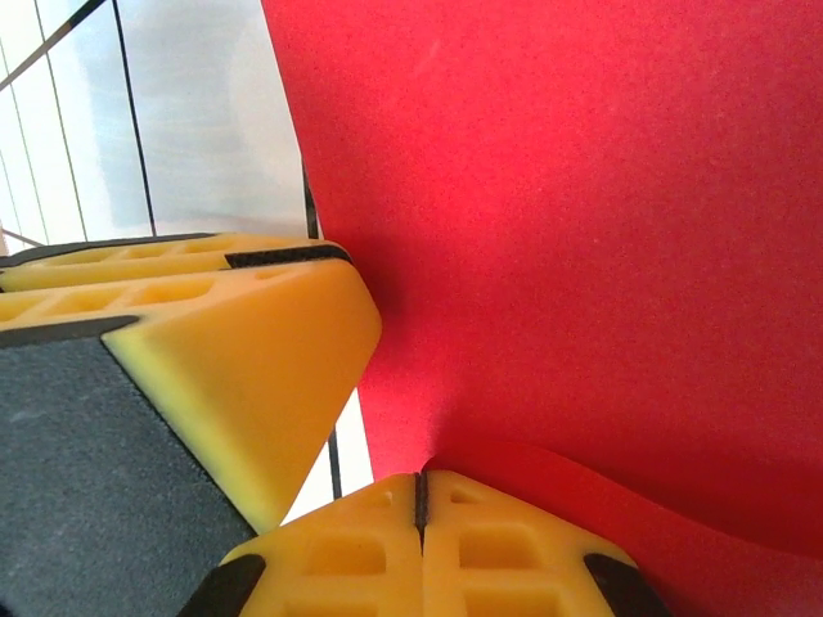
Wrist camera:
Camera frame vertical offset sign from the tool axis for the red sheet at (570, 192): up
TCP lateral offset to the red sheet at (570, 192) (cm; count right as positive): +1.9
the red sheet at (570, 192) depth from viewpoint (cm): 6.6
